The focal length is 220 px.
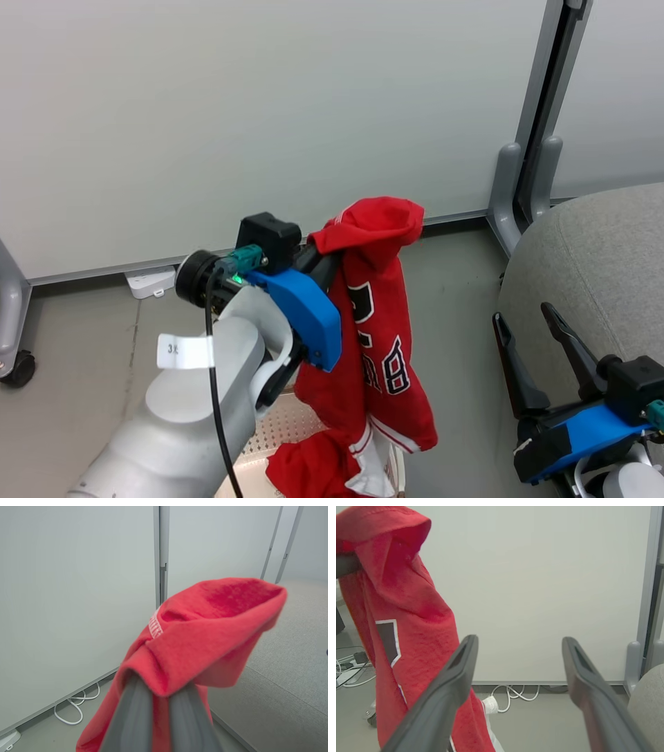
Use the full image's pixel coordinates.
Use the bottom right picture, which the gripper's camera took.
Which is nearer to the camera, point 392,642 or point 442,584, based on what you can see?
point 392,642

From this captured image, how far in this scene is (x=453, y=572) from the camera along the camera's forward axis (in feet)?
2.298

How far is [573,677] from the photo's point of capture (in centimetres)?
8.3

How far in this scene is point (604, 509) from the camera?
0.529 m

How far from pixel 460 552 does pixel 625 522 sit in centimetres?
47.5

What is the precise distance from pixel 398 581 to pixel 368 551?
25 millimetres

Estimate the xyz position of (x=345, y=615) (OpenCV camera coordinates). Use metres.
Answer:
(-1.511, -0.126, 2.211)

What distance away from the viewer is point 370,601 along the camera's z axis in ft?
0.508

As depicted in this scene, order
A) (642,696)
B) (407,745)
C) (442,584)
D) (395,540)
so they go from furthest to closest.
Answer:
(442,584), (642,696), (395,540), (407,745)

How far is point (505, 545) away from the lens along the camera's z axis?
2.062ft

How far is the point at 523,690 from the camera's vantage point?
2.883 ft

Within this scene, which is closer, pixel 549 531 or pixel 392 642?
pixel 392 642

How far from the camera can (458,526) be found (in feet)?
2.093

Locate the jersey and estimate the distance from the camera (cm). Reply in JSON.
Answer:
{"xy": [406, 619], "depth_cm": 15.6}

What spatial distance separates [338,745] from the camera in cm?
78.1

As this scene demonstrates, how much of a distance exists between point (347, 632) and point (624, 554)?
219.1 centimetres

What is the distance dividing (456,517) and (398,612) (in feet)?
1.869

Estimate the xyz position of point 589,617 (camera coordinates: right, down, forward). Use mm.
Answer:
(285, -37, 656)
